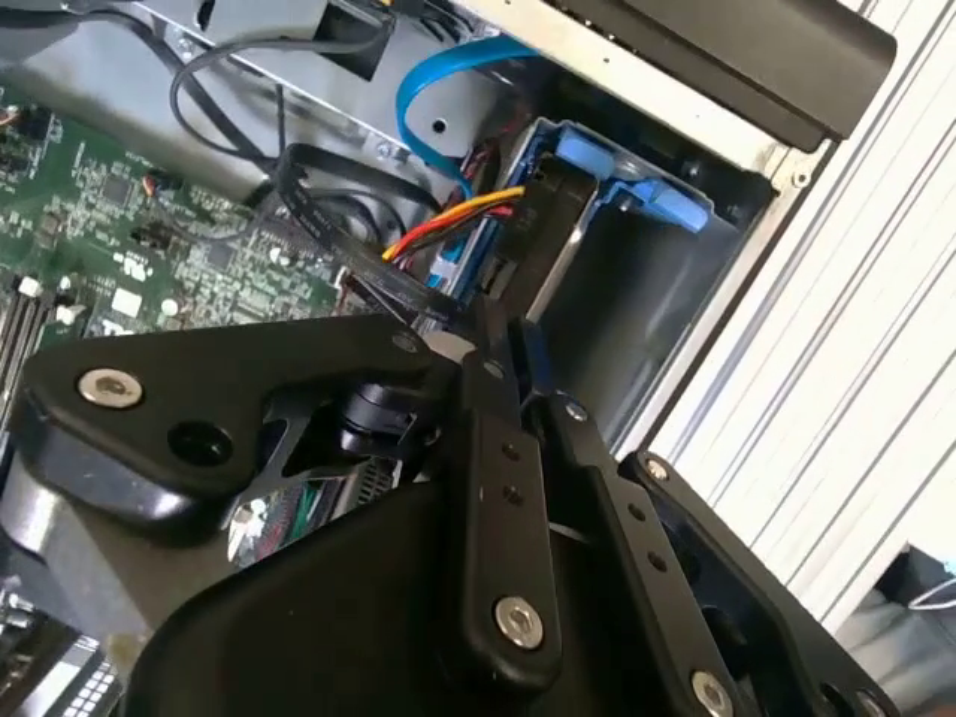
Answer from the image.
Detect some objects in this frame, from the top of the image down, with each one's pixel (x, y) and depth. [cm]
black cable: [354, 171]; 30.4 cm
black cable: [259, 194]; 31.0 cm
black cable: [341, 206]; 30.2 cm
red yellow power cable: [456, 212]; 16.8 cm
black cable: [177, 224]; 30.0 cm
green motherboard: [97, 239]; 30.3 cm

